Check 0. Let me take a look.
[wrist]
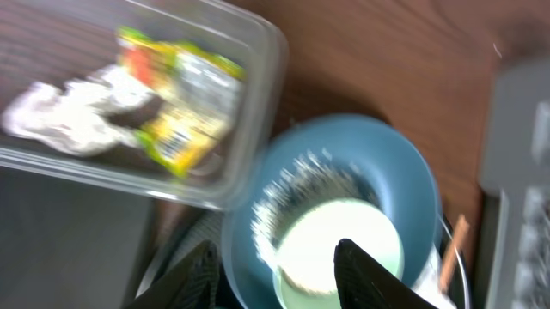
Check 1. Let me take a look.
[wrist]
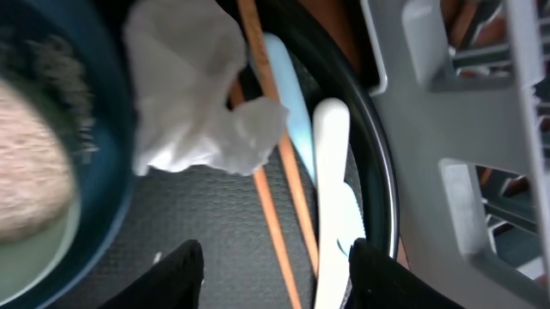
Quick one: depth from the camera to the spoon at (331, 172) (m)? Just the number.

0.166

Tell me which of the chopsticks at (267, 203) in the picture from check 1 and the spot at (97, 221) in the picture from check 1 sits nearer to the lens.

spot at (97, 221) in the picture from check 1

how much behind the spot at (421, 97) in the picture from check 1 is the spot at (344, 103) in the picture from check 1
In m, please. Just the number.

0.030

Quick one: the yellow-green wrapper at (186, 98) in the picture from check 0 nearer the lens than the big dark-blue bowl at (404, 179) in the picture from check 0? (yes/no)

Yes

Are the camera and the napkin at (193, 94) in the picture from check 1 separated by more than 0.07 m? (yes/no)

Yes

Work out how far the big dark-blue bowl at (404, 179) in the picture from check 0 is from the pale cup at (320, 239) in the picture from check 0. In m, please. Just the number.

0.103

